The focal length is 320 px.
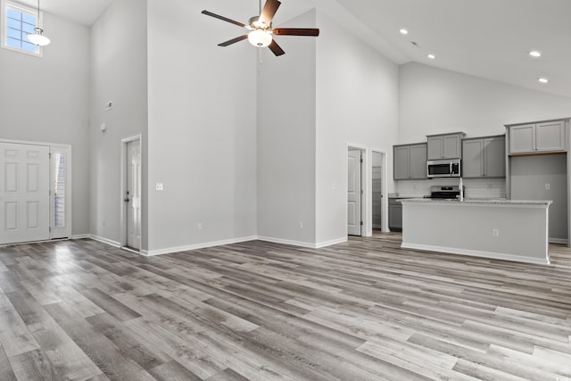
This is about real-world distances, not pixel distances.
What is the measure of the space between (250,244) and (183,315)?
3.66 metres

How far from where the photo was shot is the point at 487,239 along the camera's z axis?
5305 millimetres

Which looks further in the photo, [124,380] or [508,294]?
[508,294]

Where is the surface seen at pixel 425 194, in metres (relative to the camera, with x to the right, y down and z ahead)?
(3.76, 0.10, 8.56)

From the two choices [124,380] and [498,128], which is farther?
[498,128]

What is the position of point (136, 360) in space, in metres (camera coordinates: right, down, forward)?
(-1.00, 1.13, 2.12)

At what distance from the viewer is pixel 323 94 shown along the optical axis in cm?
642

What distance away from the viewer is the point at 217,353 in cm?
220

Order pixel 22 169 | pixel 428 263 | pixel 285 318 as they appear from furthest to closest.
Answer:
1. pixel 22 169
2. pixel 428 263
3. pixel 285 318

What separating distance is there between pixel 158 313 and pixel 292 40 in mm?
5794

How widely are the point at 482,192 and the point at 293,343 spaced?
7232mm

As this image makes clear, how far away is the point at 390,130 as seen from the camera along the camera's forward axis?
8.84m

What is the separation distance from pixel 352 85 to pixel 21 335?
277 inches

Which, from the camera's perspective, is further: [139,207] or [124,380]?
[139,207]

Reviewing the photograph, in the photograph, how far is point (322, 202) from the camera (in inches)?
251

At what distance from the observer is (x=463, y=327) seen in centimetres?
261

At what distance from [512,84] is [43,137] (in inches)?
420

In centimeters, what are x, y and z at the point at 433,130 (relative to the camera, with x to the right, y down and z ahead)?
(397, -161, 856)

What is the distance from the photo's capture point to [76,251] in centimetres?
597

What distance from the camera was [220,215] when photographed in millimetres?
6555

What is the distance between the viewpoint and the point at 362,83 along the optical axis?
25.2 feet

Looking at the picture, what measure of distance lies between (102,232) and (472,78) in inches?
375

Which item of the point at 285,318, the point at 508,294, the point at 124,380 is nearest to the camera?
the point at 124,380
